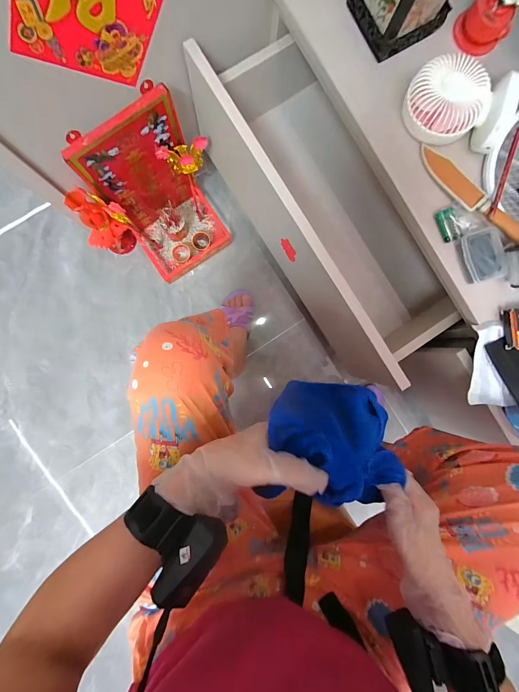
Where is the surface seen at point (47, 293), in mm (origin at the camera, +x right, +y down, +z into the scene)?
(-566, -140, 763)

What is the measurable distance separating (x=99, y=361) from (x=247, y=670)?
70.2 cm

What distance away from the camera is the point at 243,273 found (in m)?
0.788

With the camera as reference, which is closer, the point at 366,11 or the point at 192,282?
the point at 366,11

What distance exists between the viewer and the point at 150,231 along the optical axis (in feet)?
2.511

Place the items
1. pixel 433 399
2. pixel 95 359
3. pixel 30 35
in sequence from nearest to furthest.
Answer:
pixel 30 35 < pixel 433 399 < pixel 95 359

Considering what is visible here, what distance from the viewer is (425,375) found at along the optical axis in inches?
22.05

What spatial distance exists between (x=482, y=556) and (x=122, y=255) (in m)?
0.901

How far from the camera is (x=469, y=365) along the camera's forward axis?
0.459m

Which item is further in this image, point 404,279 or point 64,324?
point 64,324

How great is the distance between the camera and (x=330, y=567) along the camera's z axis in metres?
0.393

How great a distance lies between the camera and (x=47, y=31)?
35.0 cm

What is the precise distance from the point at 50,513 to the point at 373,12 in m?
1.219

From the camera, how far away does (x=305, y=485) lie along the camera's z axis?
23.0 centimetres

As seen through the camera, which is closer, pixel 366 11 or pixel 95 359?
pixel 366 11

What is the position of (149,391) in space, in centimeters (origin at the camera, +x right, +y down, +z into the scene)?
(-11.6, 4.8, 30.1)

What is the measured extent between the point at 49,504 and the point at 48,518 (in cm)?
4.0

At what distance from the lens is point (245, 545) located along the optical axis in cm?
39.3

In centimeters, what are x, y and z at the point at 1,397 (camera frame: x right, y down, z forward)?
(-67.2, 13.4, 74.5)

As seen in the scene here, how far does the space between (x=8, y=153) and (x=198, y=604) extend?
0.692m

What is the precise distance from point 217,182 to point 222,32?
0.325 m

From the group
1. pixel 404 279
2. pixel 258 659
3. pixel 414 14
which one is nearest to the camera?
pixel 258 659

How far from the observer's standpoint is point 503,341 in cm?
44.2
